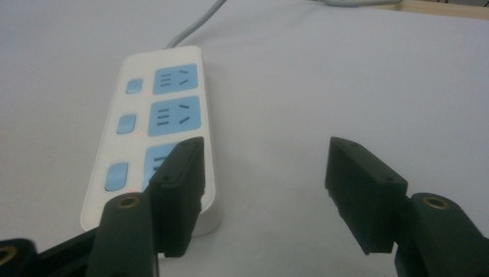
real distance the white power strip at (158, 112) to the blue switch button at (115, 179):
5 cm.
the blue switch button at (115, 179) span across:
1 cm.
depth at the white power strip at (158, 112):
17 cm.
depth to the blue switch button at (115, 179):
14 cm.
